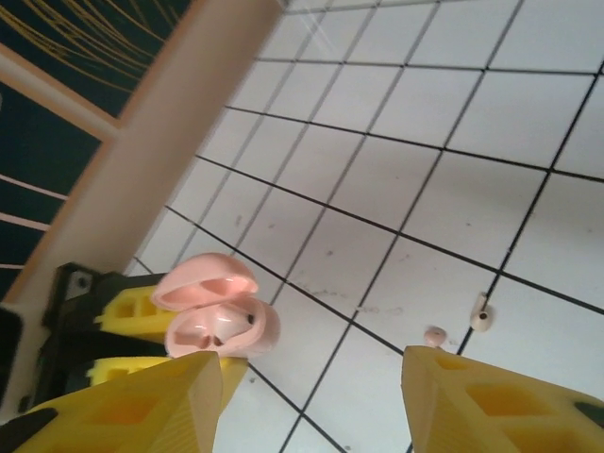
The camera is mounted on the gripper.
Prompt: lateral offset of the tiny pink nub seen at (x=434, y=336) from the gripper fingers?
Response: Lining my fingers up with the tiny pink nub seen at (x=434, y=336) takes a sideways move of 111 mm right.

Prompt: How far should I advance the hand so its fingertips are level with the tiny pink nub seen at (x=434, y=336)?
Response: The along-axis distance from the fingertips to the tiny pink nub seen at (x=434, y=336) works out to 177 mm.

